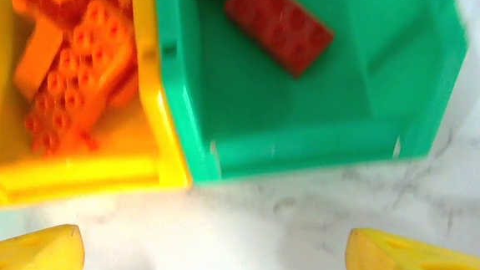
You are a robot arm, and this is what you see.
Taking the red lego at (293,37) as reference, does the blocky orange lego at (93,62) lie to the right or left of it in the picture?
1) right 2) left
2)

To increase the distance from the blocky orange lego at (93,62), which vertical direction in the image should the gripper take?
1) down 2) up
1)

